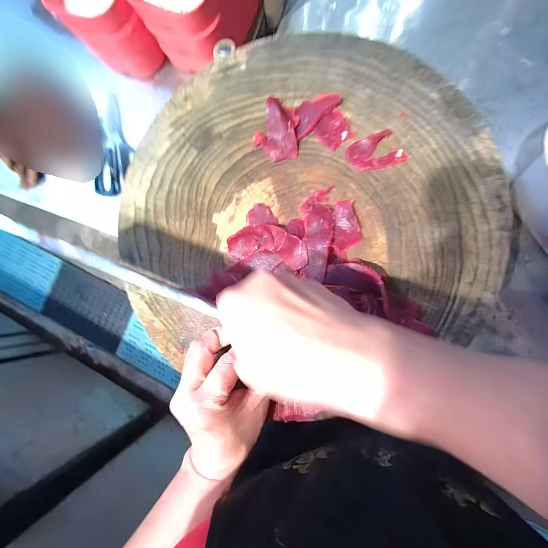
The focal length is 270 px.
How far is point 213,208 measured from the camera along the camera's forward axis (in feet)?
0.991

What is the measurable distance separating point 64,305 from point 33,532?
39.18 inches

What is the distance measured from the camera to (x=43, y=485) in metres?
0.623

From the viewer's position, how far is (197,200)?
0.305 meters

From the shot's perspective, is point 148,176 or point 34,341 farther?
point 34,341

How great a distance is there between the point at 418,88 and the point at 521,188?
0.180 m

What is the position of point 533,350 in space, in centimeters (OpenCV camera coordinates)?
(32.6, 9.6, 34.1)

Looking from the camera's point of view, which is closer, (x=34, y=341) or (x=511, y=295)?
(x=511, y=295)

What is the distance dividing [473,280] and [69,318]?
161.2 centimetres

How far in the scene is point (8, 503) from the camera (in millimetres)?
551

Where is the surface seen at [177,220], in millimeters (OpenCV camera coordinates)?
(-109, -61, 306)

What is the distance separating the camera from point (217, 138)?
11.99 inches

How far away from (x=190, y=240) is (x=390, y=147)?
0.771 feet

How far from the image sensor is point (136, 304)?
0.302 meters

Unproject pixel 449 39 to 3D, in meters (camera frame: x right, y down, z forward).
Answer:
(0.242, -0.324, 0.374)

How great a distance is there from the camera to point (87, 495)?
2.245 feet

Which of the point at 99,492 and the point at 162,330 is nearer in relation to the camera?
the point at 162,330

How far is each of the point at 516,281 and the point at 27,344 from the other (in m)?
1.602

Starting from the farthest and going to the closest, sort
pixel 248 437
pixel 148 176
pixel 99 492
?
1. pixel 99 492
2. pixel 148 176
3. pixel 248 437

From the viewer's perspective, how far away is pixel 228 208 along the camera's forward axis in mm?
300

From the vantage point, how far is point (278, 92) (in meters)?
0.295

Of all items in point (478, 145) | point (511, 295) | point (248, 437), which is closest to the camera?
point (248, 437)

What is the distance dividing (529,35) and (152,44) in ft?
1.682
